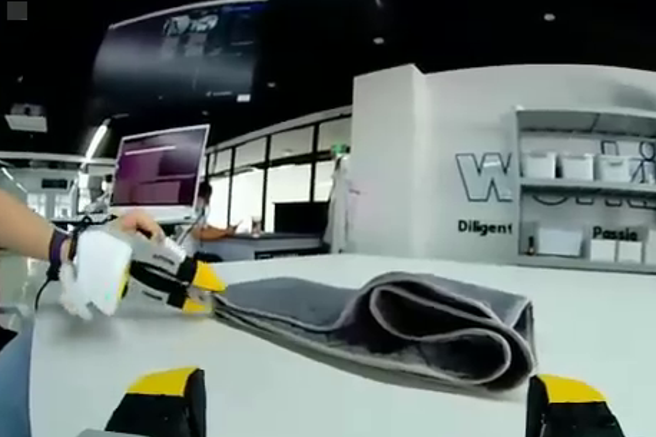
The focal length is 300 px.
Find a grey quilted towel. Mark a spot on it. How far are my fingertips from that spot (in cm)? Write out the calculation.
Where the fingertips would meet: at (385, 363), depth ≈ 12.8 cm
Grey quilted towel: at (430, 325), depth ≈ 22.6 cm
Forward = object depth - fingertip depth = 22.6 - 12.8 = 9.8 cm
Right of the fingertips ≈ 4.3 cm
Down from the fingertips ≈ 1.2 cm
Distance = √(forward² + right² + down²) = √(9.8² + 4.3² + 1.2²) = 10.8 cm
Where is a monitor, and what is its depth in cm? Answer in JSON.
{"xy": [159, 164], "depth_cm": 68.9}
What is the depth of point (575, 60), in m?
2.00
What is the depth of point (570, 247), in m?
1.98
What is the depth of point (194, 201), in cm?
68.0
